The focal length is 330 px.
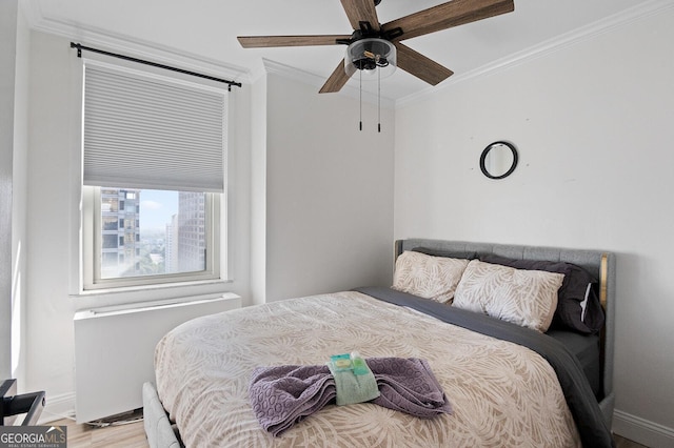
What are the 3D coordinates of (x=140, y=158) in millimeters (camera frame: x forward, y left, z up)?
(2559, 1502, 503)

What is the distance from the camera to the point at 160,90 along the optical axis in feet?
8.64

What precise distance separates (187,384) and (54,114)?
2055 millimetres

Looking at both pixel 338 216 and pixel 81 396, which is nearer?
pixel 81 396

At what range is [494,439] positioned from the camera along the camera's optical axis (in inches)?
46.0

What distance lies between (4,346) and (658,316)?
2.94 meters

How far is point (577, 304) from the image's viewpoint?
200 cm

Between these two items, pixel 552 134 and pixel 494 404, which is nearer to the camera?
pixel 494 404

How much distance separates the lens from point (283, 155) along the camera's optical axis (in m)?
2.88

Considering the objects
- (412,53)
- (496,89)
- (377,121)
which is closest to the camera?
(412,53)

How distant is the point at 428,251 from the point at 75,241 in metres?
2.71

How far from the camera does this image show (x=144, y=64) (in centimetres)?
253

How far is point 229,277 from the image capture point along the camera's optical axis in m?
2.96

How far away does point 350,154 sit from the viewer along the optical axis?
129 inches

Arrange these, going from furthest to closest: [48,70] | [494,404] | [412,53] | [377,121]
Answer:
[377,121] > [48,70] > [412,53] > [494,404]

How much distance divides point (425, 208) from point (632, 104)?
5.42 feet

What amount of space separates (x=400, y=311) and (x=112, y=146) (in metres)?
2.38

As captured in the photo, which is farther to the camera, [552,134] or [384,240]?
[384,240]

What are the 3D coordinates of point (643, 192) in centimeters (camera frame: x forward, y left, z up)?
(201, -185, 19)

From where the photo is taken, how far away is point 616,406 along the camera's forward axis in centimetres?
212

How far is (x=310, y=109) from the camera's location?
303 cm

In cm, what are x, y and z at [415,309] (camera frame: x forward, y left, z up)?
(222, -52, -57)

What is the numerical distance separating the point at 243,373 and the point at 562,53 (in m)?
2.84
